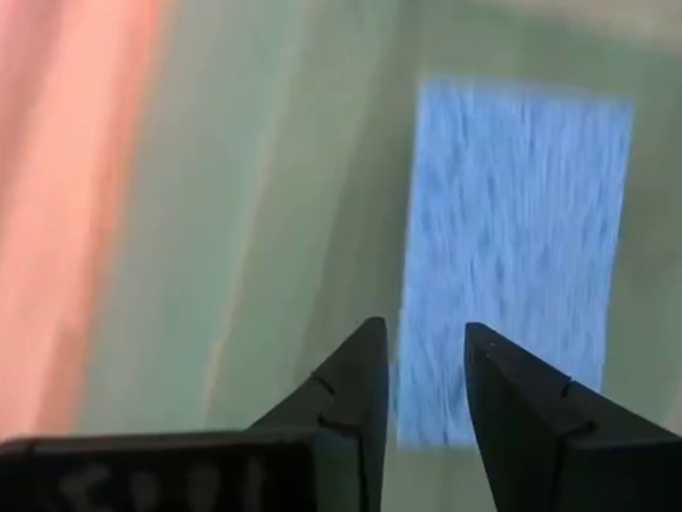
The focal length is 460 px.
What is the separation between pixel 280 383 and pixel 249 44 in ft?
0.357

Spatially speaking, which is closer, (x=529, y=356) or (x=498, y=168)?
(x=529, y=356)

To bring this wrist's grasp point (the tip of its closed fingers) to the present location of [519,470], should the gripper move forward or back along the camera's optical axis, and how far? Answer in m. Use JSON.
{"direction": "back", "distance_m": 0.038}

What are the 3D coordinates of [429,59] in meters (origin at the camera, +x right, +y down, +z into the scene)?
(0.029, -0.063, 0.145)

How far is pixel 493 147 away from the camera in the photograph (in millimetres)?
115

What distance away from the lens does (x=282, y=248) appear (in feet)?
0.498

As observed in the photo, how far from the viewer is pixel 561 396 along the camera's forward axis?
6.7 centimetres

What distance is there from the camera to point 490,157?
0.115 m

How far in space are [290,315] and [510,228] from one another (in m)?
0.075

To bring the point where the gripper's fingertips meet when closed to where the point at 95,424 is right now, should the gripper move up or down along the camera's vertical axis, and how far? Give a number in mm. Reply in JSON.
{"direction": "down", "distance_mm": 35}

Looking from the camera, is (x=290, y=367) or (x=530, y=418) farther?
(x=290, y=367)

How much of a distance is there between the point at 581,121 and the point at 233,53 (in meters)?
0.107

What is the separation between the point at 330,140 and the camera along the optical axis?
15.0 centimetres

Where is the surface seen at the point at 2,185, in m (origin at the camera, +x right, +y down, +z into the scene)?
(-0.106, -0.022, 0.156)

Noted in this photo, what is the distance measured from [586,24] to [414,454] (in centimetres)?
15.4

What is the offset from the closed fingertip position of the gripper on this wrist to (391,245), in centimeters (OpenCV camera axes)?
(-0.5, -2.4, 4.2)

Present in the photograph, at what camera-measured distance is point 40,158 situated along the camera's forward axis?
0.155 m

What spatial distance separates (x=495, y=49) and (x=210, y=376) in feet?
0.458

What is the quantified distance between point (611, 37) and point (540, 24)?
0.024m

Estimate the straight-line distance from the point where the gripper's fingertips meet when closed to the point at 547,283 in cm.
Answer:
3.6

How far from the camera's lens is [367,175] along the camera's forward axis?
0.491 ft

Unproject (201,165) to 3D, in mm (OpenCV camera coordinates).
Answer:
(-44, -29, 152)

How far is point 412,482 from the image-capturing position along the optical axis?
15.7cm

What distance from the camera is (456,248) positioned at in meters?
0.118

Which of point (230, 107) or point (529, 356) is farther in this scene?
point (230, 107)
